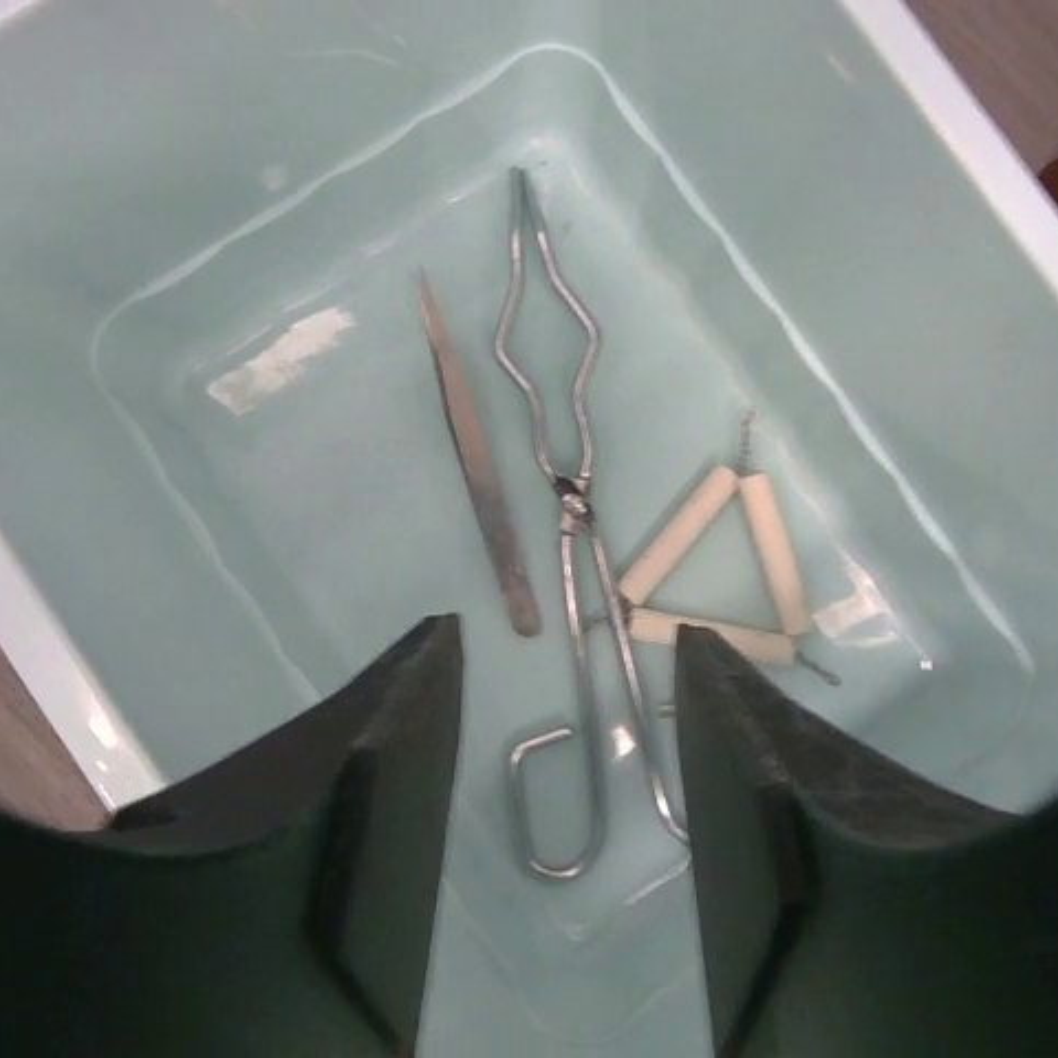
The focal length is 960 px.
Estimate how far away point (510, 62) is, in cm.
29.0
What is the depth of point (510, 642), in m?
0.32
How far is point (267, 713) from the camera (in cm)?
24.9
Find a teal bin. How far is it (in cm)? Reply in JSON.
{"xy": [102, 203], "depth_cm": 23.5}
